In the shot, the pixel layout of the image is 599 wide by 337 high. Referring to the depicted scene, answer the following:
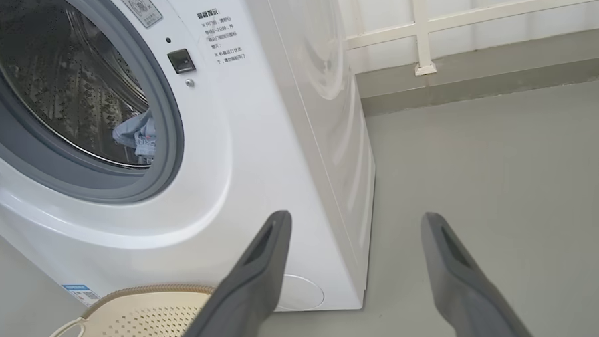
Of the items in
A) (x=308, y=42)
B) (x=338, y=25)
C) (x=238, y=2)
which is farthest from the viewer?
(x=338, y=25)

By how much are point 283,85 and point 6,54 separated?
426mm

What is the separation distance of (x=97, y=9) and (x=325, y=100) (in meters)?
0.267

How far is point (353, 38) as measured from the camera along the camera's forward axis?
972 mm

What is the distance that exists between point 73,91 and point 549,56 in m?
1.164

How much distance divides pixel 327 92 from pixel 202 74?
187 millimetres

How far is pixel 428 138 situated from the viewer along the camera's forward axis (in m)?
0.834

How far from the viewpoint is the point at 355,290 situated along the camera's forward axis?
1.675ft

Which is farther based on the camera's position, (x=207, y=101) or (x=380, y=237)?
(x=380, y=237)

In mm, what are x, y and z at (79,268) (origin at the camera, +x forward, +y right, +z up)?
(598, -370, -170)

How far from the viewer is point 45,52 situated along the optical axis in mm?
610

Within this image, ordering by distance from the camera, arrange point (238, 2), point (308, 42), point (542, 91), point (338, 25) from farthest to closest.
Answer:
point (542, 91) → point (338, 25) → point (308, 42) → point (238, 2)

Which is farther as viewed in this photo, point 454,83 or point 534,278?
point 454,83

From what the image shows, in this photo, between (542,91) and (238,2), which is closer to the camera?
(238,2)

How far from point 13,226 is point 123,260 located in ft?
0.572

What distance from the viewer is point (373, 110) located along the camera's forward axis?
98.8 centimetres

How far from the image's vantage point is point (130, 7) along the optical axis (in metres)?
0.312

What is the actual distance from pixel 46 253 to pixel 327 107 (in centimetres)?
52.2

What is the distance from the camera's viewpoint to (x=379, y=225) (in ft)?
2.219

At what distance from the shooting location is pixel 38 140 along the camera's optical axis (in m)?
0.513

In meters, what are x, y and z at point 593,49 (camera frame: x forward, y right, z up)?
(0.796, 0.827, 0.339)

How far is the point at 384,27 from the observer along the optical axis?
0.973 meters

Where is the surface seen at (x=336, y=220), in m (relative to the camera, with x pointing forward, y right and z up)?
(0.456, 0.052, -0.073)
